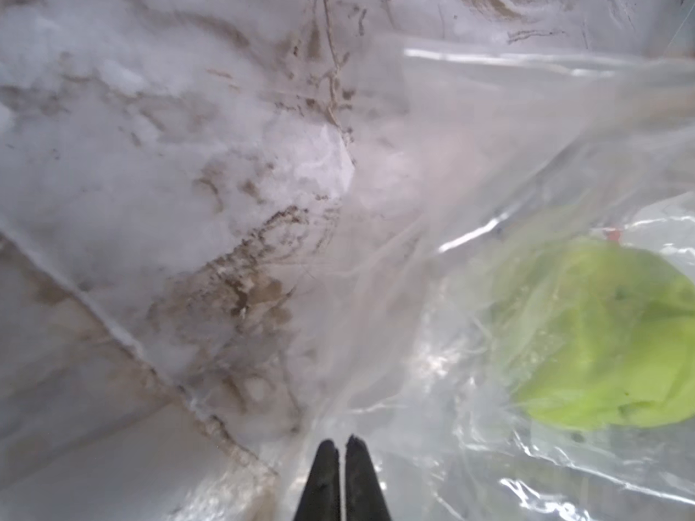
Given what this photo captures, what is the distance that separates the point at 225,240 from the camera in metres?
0.12

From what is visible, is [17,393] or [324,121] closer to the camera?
[17,393]

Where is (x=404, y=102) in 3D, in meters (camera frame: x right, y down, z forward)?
(0.025, -0.064, 0.158)

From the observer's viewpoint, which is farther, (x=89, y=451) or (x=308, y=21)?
(x=308, y=21)

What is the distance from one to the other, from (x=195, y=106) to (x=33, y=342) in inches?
3.03

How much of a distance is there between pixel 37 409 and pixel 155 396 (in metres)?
0.03

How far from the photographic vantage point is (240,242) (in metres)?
0.12

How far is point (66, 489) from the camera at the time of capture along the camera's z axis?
0.10 m

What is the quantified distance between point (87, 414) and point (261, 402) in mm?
49

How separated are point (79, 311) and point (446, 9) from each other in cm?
18.6

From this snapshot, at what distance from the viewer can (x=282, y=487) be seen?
130mm

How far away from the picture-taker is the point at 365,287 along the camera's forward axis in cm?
14.7

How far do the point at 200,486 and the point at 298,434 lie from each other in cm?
3.3

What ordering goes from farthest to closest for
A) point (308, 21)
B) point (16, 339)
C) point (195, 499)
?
point (308, 21)
point (195, 499)
point (16, 339)

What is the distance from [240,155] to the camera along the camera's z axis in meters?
0.12

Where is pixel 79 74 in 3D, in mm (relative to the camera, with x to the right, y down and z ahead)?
(-75, -49, 102)

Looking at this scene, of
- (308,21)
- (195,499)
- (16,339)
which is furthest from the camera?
(308,21)

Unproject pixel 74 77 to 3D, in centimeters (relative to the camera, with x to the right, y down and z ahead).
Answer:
(-7.6, -4.8, 10.2)

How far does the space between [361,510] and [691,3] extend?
1.481ft

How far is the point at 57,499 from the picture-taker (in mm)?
100

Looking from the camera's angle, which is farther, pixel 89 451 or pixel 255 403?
pixel 255 403

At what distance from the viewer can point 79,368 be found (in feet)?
0.34

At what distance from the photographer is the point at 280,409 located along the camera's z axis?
5.11 inches
